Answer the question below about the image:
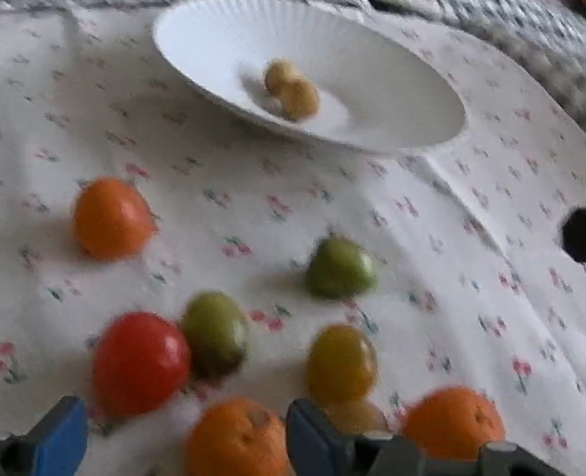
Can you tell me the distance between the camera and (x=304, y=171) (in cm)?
33.4

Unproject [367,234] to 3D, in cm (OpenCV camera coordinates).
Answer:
(4.0, -0.2, 30.8)

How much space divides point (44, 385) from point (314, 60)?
32.4 cm

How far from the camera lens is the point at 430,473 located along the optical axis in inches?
3.63

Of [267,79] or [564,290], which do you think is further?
[267,79]

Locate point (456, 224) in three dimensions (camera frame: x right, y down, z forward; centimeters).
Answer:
(10.1, -0.9, 34.1)

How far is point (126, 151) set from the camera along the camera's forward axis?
303 mm

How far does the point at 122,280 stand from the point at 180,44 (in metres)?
0.186

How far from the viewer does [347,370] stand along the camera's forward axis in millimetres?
214

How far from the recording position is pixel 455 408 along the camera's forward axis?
19.8cm

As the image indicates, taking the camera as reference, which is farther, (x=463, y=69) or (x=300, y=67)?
(x=463, y=69)

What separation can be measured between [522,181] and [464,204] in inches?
3.31

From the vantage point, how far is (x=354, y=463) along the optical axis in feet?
0.319

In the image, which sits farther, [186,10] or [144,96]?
[186,10]

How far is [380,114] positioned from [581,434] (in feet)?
0.814

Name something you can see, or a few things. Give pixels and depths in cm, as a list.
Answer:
- orange mandarin [112, 218]: 23.1 cm
- red tomato-like fruit [139, 364]: 18.0 cm
- green round fruit [216, 333]: 20.8 cm
- yellow-green fruit [341, 362]: 21.4 cm

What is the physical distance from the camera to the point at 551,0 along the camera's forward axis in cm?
81.8

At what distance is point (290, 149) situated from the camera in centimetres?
34.6
